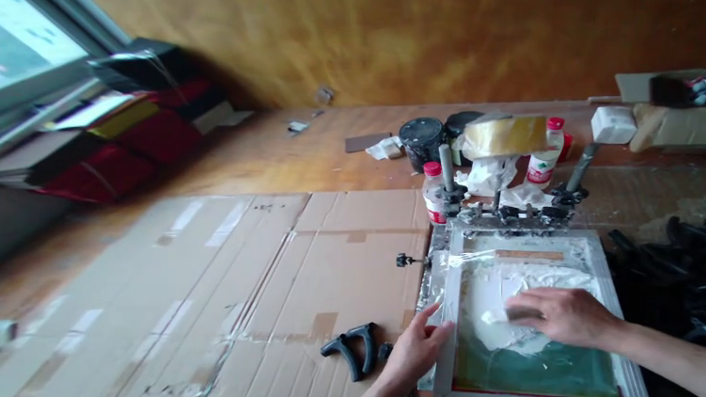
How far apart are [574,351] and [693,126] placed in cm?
76.8

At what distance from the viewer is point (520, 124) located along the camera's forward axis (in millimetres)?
330

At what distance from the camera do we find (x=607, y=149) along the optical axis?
0.768 meters

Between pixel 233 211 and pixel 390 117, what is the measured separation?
75.4 centimetres

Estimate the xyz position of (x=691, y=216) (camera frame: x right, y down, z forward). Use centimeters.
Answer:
(76.5, 3.3, 48.5)

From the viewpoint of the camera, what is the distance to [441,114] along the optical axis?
1267 millimetres

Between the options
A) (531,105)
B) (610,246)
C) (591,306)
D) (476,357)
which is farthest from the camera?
(531,105)

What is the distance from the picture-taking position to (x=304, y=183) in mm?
1041

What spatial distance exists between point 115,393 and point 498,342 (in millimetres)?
701

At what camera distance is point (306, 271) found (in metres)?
0.702

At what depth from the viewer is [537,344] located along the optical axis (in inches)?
12.12

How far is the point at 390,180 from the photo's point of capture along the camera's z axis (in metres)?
0.920

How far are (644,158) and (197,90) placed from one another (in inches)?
64.30

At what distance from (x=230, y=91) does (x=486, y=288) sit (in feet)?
5.023

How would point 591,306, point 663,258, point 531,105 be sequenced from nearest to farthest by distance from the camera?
point 591,306, point 663,258, point 531,105

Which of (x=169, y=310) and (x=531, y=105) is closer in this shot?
(x=169, y=310)

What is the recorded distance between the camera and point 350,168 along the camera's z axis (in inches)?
40.56

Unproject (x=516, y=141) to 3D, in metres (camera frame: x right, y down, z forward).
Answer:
(0.192, -0.095, 0.335)

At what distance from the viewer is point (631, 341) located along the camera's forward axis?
19.0 cm

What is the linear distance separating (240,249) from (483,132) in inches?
27.64

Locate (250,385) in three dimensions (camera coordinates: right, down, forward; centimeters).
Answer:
(-17.8, 43.2, 51.6)

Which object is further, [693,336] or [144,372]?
[144,372]

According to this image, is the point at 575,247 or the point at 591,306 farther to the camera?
the point at 575,247
